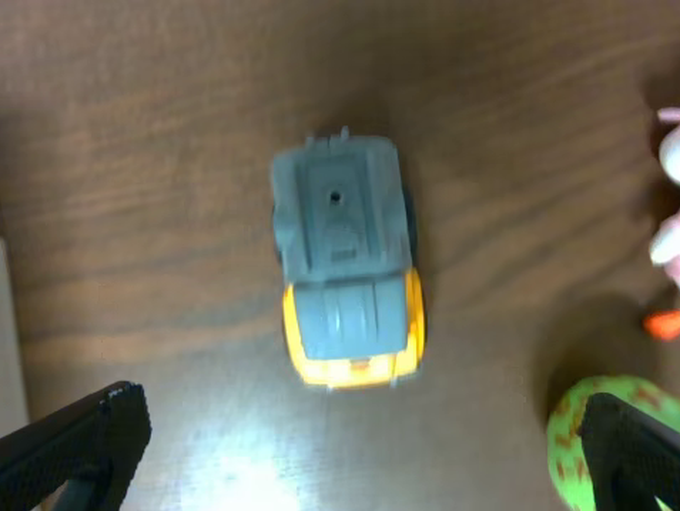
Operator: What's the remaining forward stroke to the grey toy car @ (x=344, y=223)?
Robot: Approx. 80 mm
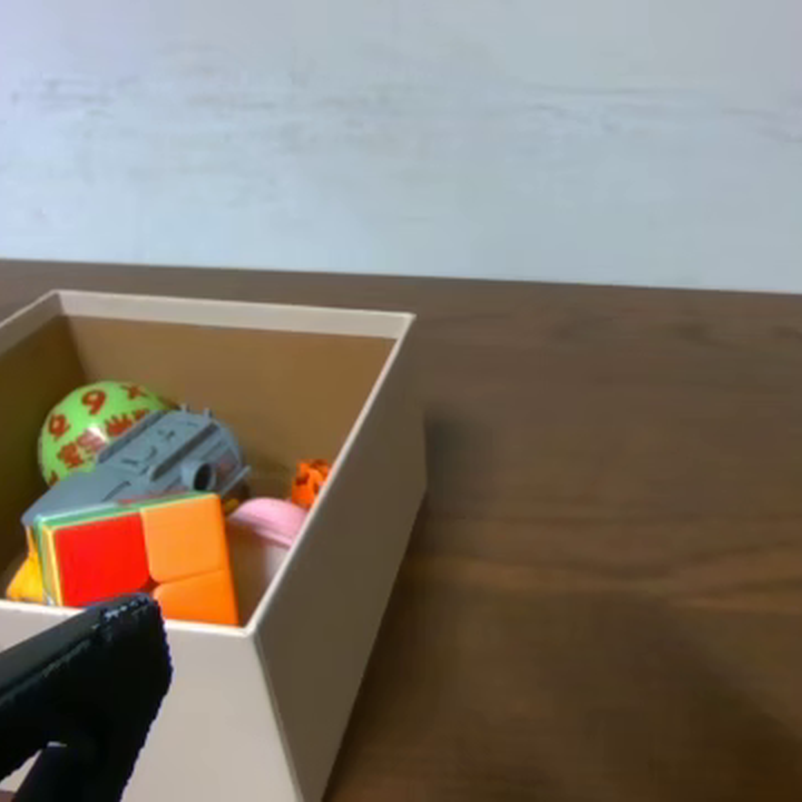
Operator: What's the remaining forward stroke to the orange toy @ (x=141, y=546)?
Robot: Approx. 109 mm
